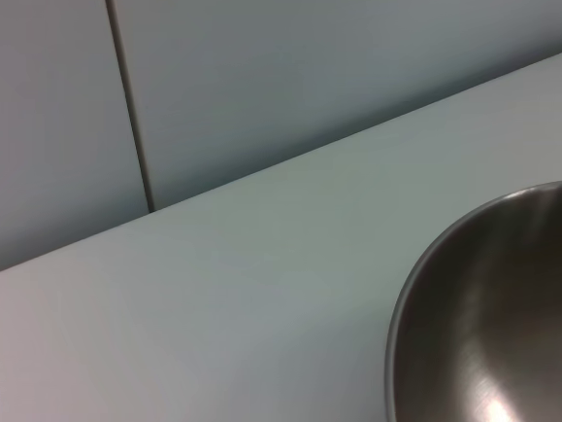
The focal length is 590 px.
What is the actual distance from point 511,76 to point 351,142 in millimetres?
148

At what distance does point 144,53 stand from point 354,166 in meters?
0.154

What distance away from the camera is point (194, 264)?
1.081 feet

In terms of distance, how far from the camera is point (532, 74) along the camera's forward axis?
45.9 centimetres

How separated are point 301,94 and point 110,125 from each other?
0.125 metres

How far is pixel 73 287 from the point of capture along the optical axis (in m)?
0.317

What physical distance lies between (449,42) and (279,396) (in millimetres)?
281

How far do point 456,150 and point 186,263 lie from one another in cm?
19.7

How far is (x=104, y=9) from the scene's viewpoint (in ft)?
0.896

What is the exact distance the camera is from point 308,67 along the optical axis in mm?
367

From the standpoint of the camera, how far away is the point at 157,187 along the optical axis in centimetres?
36.4

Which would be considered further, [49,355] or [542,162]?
[542,162]

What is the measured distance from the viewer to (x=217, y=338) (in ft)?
0.979

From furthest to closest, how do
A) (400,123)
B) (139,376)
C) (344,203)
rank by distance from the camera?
(400,123) → (344,203) → (139,376)

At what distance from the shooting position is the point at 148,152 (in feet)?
1.122

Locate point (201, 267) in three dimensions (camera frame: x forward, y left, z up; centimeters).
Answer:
(32.8, 4.4, -3.2)

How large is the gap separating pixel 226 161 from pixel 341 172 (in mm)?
74

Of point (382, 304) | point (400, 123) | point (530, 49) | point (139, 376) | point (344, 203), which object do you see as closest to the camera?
point (139, 376)

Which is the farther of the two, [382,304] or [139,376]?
[382,304]

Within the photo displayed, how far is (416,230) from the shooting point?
351 millimetres

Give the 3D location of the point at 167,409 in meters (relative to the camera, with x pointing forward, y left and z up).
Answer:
(0.272, 0.052, -0.091)

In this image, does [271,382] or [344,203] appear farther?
[344,203]

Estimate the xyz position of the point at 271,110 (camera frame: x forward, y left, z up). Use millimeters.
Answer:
(374, 6, 64)
